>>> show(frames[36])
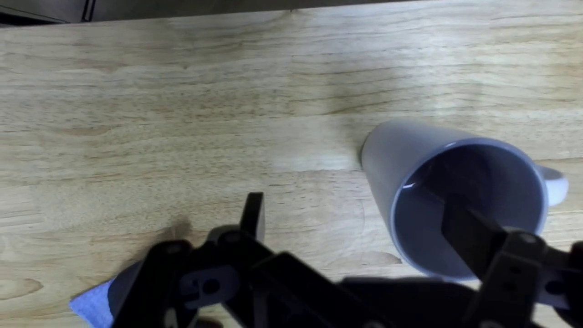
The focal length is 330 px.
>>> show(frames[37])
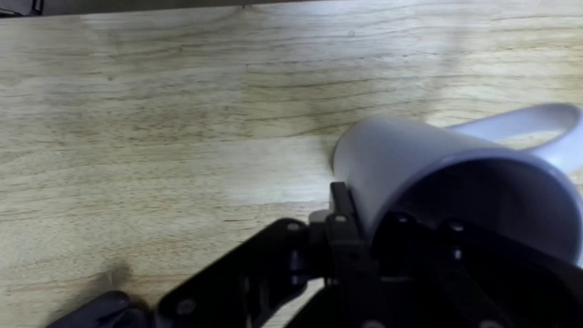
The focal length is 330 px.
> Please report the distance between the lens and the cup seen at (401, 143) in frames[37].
14.5 cm
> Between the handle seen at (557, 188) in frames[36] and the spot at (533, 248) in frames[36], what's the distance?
12.3 cm
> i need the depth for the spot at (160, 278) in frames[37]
27.2 cm
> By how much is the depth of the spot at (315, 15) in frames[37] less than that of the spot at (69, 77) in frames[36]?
7.4 cm
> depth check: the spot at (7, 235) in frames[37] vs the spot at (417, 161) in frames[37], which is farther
The spot at (7, 235) in frames[37]
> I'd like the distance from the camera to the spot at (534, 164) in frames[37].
11.7 cm
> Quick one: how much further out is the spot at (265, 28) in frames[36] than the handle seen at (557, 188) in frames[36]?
7.3 cm
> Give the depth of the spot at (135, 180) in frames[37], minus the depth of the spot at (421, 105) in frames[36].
-4.4 cm
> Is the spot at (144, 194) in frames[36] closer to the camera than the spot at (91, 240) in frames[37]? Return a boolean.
False
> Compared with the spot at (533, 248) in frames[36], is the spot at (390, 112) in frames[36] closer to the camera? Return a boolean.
False
